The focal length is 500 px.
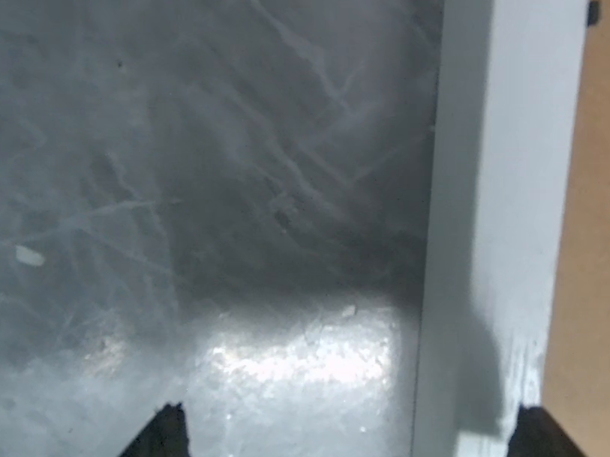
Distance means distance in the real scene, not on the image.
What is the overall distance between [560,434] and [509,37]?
63 millimetres

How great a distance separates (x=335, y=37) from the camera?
0.336ft

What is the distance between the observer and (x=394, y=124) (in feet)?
0.357

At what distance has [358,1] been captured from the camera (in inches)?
3.95

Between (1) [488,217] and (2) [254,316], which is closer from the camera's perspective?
(1) [488,217]

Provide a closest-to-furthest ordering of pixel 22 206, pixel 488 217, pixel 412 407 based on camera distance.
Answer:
pixel 488 217 < pixel 22 206 < pixel 412 407

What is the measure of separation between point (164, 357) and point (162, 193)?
0.117 feet

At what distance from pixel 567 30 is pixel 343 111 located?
0.047 metres

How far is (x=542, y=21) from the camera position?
3.13 inches

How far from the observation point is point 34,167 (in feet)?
0.353

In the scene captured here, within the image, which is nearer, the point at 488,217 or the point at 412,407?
the point at 488,217

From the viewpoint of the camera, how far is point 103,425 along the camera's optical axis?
0.415 feet

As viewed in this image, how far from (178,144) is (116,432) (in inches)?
2.54

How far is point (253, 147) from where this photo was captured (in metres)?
0.109

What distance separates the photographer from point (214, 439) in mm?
130

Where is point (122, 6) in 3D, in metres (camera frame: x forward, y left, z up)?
(0.099, 0.036, 0.042)

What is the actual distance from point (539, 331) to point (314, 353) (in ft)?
0.172

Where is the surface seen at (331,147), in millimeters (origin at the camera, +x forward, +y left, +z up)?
(110, -6, 17)

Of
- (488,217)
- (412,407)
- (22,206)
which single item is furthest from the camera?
(412,407)

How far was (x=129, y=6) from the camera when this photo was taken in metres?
0.099

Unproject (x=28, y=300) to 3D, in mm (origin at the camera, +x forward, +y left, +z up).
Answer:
(116, 58, -13)

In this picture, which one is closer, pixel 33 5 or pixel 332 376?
pixel 33 5

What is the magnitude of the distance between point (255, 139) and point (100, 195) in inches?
1.32
